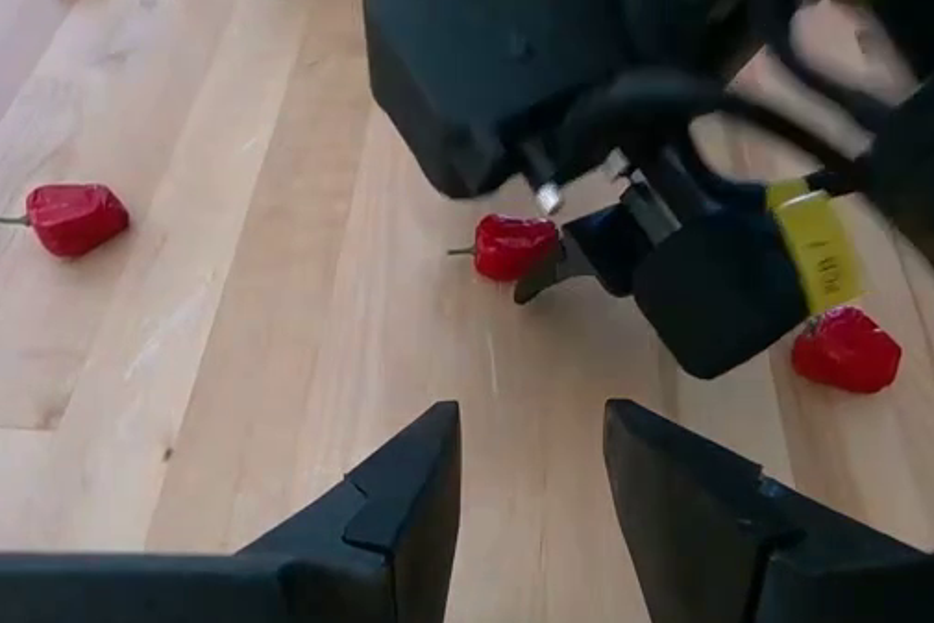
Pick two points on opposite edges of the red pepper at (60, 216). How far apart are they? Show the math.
Real span ≈ 3.2 cm
Edge pixels: (41, 188), (84, 252)
Span in the image = √((84 − 41)² + (252 − 188)²) = 77 px
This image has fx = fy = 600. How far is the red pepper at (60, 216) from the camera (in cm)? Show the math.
Depth = focal length × real span ÷ span in the image = 600 × 3.2 ÷ 77 = 24.9 cm
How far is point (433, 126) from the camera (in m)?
0.127
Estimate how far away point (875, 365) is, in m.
0.230
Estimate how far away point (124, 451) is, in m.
0.220
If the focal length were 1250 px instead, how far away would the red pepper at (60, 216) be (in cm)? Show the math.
Depth = focal length × real span ÷ span in the image = 1250 × 3.2 ÷ 77 = 51.9 cm
